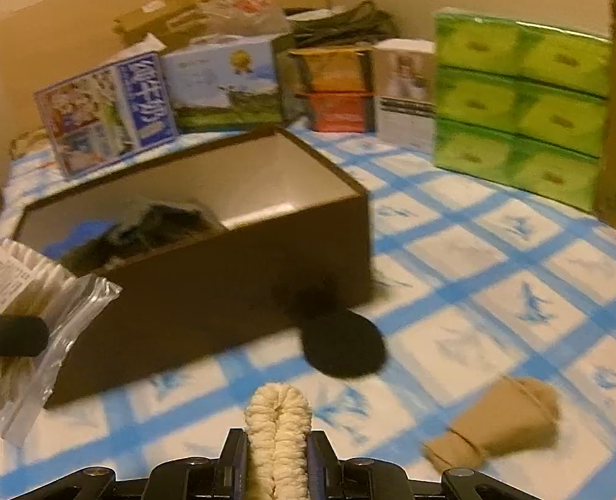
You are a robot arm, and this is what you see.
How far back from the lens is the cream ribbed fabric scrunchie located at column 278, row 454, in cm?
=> 12.1 cm
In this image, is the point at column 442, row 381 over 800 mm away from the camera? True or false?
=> False
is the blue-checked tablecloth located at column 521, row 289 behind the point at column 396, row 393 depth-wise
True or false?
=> True
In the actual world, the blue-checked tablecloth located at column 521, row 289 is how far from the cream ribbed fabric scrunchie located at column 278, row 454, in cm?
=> 38.2 cm
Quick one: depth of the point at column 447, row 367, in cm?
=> 35.5 cm
